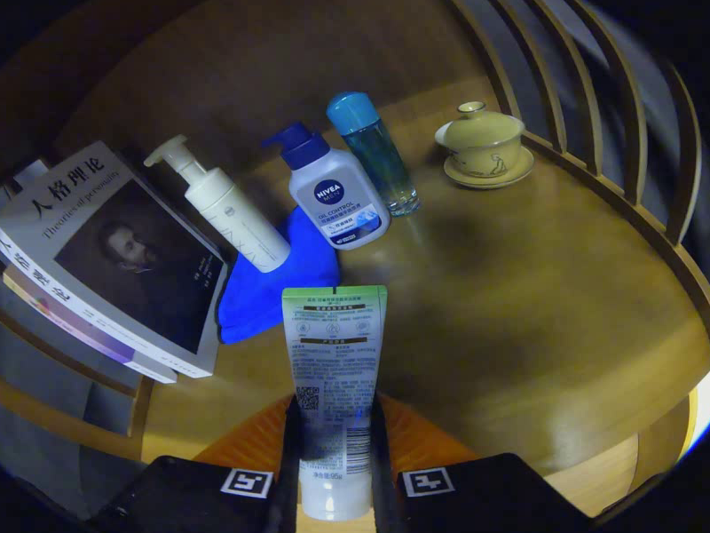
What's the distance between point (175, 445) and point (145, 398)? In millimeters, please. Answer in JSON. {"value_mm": 98}
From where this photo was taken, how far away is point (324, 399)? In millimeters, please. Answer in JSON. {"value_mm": 112}
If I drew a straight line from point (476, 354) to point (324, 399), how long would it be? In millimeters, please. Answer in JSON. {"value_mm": 97}
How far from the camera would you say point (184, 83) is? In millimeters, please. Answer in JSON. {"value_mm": 215}
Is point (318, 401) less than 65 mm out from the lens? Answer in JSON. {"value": false}
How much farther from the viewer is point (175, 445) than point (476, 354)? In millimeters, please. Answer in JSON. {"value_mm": 40}
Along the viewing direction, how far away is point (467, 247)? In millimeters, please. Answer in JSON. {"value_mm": 216}
